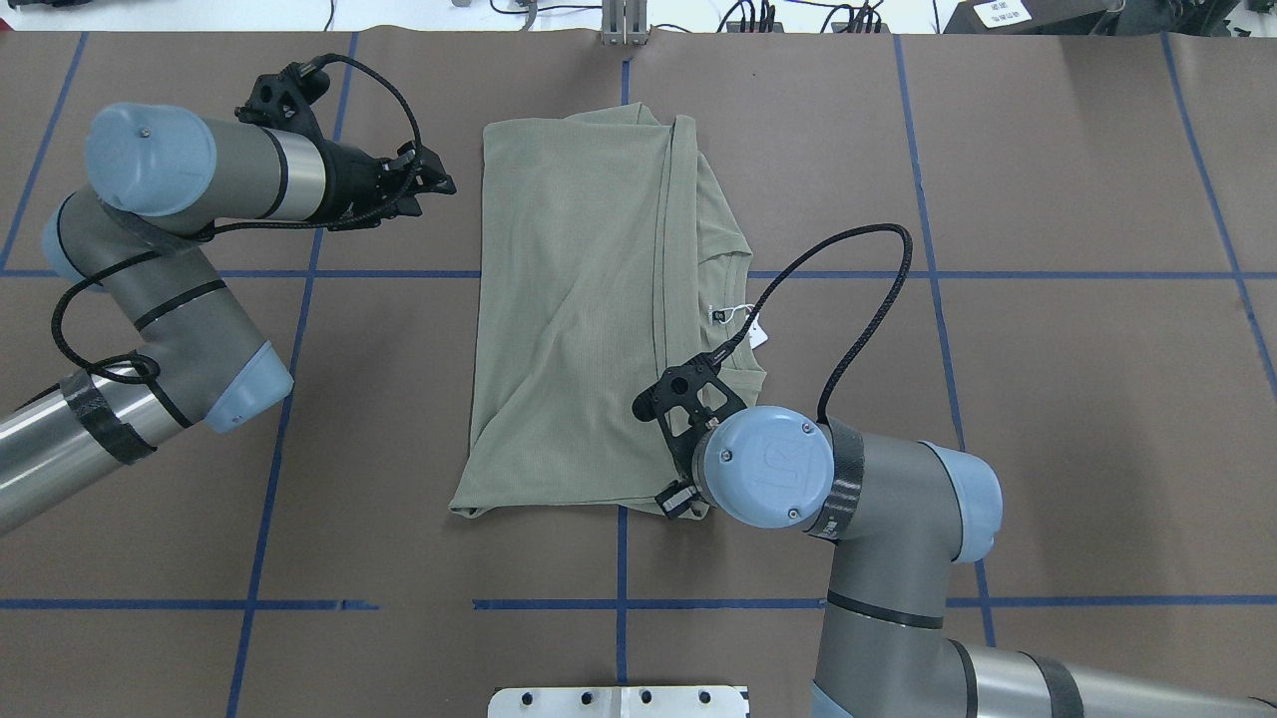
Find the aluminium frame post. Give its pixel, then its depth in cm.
(623, 22), 99.2 cm
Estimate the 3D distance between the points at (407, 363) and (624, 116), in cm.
45.0
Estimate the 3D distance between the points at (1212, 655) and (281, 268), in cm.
116.9
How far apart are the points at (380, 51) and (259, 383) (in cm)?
64.5
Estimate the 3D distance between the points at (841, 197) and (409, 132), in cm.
60.3
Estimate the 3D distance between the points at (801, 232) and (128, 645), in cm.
90.9
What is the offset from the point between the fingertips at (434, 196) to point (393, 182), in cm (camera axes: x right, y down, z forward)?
-0.7, 1.2, -10.9
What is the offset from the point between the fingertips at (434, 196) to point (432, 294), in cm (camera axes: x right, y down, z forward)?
-3.6, 9.8, 11.4
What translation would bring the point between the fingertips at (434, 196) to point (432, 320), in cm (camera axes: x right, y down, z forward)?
-3.1, 13.2, 9.7
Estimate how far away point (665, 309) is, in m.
0.872
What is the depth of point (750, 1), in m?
1.122
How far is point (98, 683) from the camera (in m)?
0.719
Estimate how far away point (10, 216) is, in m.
0.912
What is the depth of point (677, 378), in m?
0.596
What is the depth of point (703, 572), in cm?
76.7
